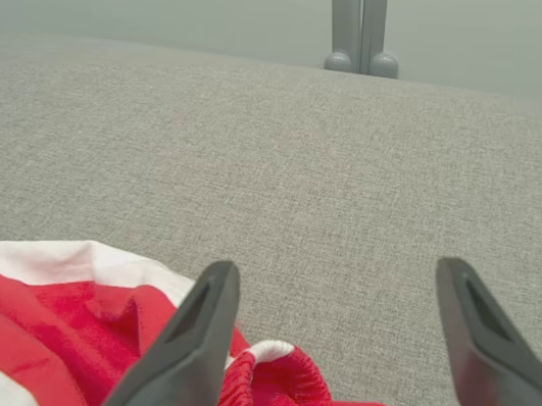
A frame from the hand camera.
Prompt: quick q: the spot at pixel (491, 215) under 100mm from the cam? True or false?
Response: false

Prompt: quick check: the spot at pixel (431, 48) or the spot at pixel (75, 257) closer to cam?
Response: spot at pixel (75, 257)

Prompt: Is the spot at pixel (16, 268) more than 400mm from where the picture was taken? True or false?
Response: false

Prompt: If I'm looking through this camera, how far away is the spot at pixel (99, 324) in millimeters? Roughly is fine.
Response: 203

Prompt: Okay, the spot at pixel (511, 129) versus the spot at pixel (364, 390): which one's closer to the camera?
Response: spot at pixel (364, 390)

